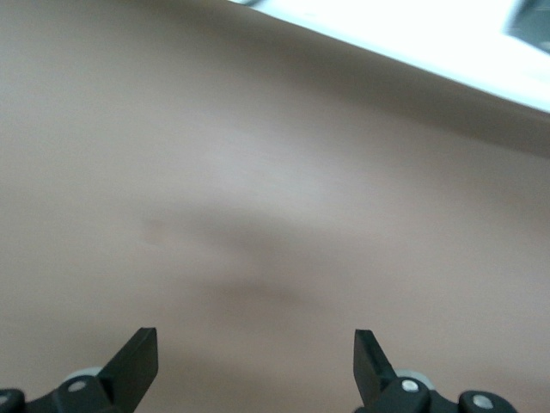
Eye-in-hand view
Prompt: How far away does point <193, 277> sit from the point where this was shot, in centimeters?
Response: 39.7

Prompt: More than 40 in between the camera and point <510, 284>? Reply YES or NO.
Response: NO.

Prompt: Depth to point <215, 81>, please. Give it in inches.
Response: 15.2

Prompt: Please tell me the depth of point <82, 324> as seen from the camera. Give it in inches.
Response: 15.6

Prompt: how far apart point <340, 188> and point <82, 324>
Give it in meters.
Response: 0.349

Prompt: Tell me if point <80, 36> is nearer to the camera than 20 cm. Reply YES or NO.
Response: NO.

